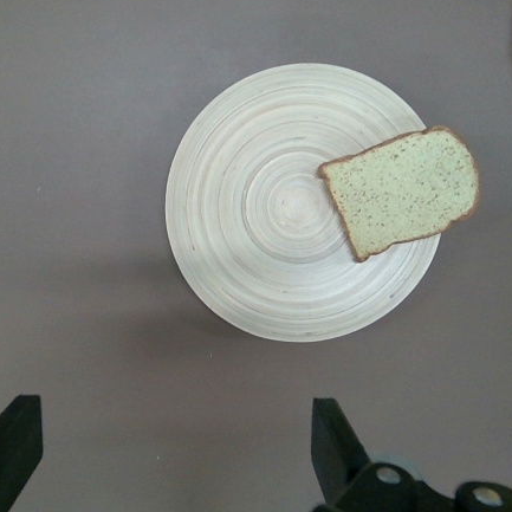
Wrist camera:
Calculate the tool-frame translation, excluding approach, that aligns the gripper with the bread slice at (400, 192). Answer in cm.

Shift 21.0cm right and 7.8cm up.

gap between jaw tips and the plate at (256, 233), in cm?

36.7cm from the fingertips.

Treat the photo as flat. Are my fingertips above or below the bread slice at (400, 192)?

The fingertips appear below the bread slice at (400, 192) in the photo.

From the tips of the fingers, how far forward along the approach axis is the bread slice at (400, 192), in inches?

12.6in ahead.

